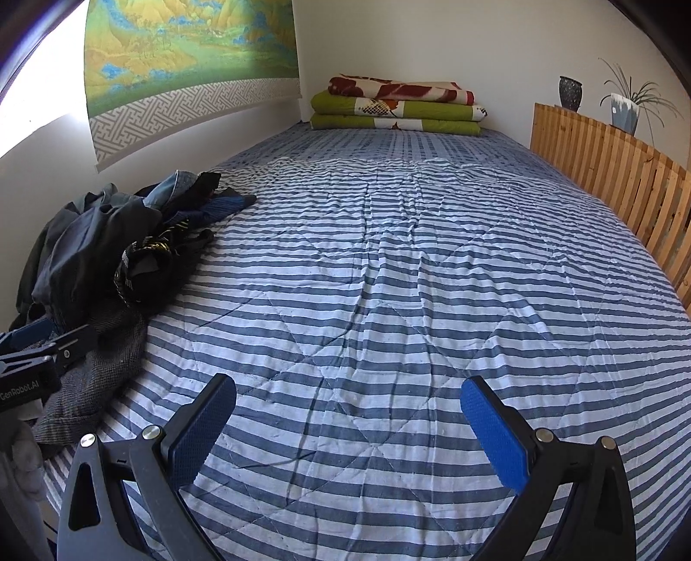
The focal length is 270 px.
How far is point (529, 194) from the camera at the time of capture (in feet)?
1.485

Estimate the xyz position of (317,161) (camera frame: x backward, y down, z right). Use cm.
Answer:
(-64.9, -37.0, -7.6)

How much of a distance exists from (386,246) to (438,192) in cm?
21.0

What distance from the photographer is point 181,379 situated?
0.207 m

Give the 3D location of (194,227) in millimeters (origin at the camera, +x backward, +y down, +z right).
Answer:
(-414, -127, -273)

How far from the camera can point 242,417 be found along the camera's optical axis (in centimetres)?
18.3

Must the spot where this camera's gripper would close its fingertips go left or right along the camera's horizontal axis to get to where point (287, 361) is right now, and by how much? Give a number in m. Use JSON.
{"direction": "left", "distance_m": 0.051}

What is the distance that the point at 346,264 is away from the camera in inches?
11.83

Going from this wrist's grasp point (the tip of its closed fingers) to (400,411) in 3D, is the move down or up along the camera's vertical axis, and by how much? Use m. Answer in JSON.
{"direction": "down", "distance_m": 0.046}

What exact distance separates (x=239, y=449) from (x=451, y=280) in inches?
10.20

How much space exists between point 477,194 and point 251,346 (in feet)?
1.532

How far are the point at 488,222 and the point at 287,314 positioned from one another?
324 mm

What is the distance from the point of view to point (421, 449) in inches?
6.12

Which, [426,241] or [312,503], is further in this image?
[426,241]

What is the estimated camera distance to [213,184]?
0.487 metres

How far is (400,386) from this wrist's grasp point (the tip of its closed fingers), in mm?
82

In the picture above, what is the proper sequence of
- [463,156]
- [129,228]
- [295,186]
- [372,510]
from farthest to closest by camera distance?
[463,156] > [295,186] > [129,228] > [372,510]

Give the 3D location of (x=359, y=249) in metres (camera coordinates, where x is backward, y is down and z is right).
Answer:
(-0.329, -0.060, 0.018)

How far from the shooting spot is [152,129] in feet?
1.578

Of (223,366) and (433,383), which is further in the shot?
(223,366)

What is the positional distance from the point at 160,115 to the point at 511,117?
1.803 metres

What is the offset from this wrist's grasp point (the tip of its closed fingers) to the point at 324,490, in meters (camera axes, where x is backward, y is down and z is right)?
(-0.012, 0.089, -0.015)

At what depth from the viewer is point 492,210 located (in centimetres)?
38.6

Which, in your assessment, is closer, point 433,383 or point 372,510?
point 372,510

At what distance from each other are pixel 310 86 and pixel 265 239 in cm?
154.3

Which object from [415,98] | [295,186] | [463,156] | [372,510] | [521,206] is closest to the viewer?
[372,510]

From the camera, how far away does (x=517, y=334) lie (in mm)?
213
